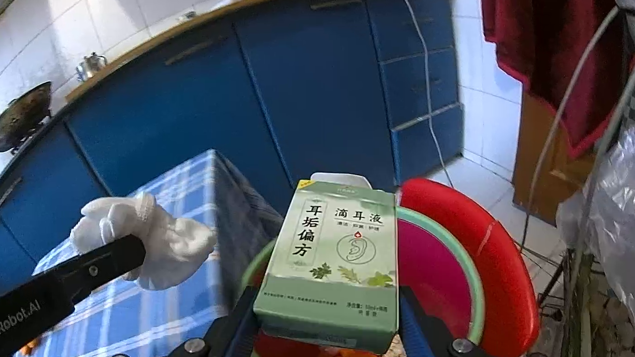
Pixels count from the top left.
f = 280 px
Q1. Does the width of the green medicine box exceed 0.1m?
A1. No

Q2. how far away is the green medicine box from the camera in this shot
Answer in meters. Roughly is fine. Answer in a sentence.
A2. It's 0.11m away.

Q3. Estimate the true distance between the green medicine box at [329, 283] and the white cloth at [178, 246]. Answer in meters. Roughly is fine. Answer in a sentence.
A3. My estimate is 0.10m.

